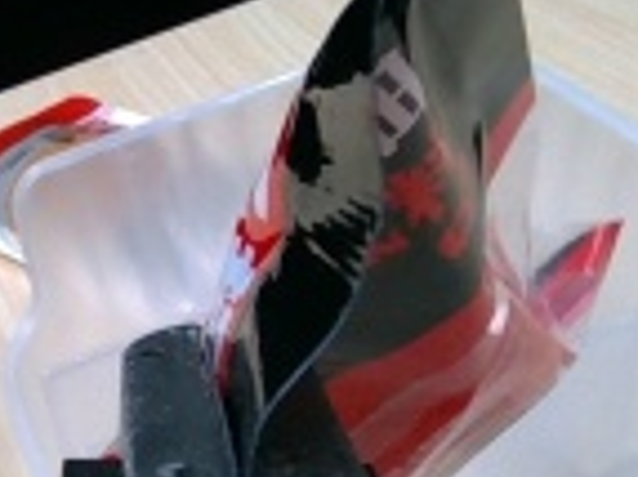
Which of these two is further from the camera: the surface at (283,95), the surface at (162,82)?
The surface at (162,82).
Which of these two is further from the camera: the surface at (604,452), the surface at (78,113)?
The surface at (78,113).
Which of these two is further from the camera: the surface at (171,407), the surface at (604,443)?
The surface at (604,443).
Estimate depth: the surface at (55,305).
9.7 inches.
